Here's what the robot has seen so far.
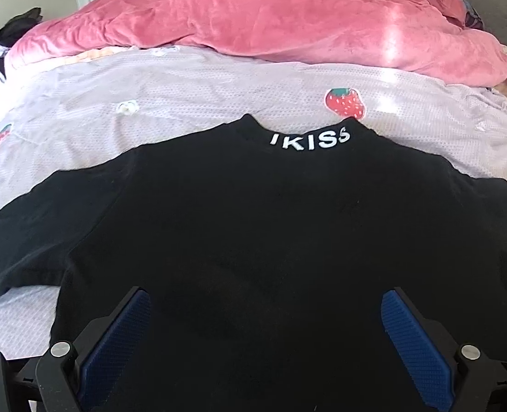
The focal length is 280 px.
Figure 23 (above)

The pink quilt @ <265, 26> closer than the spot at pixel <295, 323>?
No.
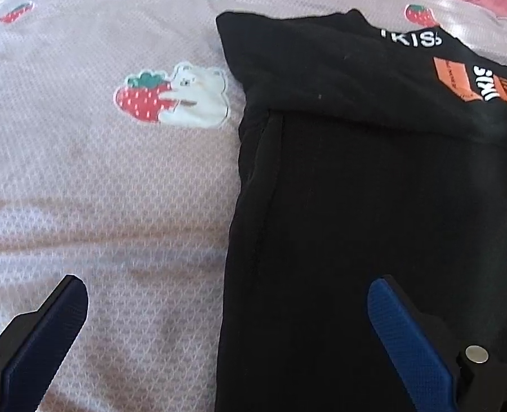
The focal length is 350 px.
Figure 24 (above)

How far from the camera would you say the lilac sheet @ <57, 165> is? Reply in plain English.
In this image, the depth of the lilac sheet @ <57, 165> is roughly 0.198m.
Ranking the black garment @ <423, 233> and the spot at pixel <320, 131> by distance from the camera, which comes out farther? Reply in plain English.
Seen from the camera, of the black garment @ <423, 233> and the spot at pixel <320, 131> the further one is the spot at pixel <320, 131>.
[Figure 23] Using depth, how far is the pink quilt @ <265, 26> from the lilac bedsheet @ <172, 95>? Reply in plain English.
The segment joining the pink quilt @ <265, 26> and the lilac bedsheet @ <172, 95> has a length of 0.222m.
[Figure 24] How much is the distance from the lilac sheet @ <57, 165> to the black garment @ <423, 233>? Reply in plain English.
As the crow flies, the lilac sheet @ <57, 165> to the black garment @ <423, 233> is 0.230m.
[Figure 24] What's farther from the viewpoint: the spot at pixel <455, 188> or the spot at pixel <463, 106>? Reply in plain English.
As for the spot at pixel <455, 188> and the spot at pixel <463, 106>, the farther away is the spot at pixel <463, 106>.
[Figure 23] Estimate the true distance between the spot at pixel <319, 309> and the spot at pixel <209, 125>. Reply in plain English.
As the crow flies, the spot at pixel <319, 309> to the spot at pixel <209, 125> is 0.250m.
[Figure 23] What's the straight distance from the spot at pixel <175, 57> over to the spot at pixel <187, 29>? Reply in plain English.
Going straight from the spot at pixel <175, 57> to the spot at pixel <187, 29> covers 0.109m.
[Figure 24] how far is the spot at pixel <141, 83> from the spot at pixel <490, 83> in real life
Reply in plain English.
Measured in 3D, the distance from the spot at pixel <490, 83> to the spot at pixel <141, 83> is 0.358m.
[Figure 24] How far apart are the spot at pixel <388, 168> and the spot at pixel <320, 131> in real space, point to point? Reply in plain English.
Measured point to point, the spot at pixel <388, 168> and the spot at pixel <320, 131> are 0.052m apart.
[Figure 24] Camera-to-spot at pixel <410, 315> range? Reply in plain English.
From the lens, the spot at pixel <410, 315> is about 0.087m away.
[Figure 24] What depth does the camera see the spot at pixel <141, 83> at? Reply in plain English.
As far as I can tell, the spot at pixel <141, 83> is 0.266m from the camera.
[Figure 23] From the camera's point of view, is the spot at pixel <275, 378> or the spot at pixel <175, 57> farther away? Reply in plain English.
Looking at the spot at pixel <175, 57> and the spot at pixel <275, 378>, the one further back is the spot at pixel <175, 57>.
